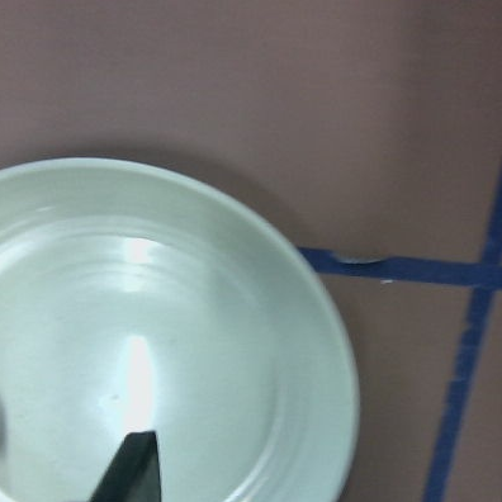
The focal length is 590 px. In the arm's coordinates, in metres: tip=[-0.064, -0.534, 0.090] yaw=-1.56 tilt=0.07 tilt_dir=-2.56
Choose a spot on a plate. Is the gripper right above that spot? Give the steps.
Plate: pixel (96, 299)
Going straight down, the gripper lands at: (315, 352)
Gap right in the picture ≈ -0.085 m
Gap up in the picture ≈ 0.020 m
Picture right, in the arm's axes = (cos(yaw), sin(yaw)) = (cos(-1.56), sin(-1.56)) = (0.011, -1.000)
Picture up, in the arm's axes = (-sin(yaw), cos(yaw)) = (1.000, 0.011)
Move = gap right * picture right + gap up * picture up = -0.085 * (0.011, -1.000) + 0.020 * (1.000, 0.011) = (0.019, 0.085) m
New position = tip + move = (-0.064, -0.534) + (0.019, 0.085) = (-0.045, -0.449) m
Length of the move = sqrt(0.019^2 + 0.085^2) = 0.087 m
Lined up (within 0.02 m)? 0.087 >= 0.02, so no
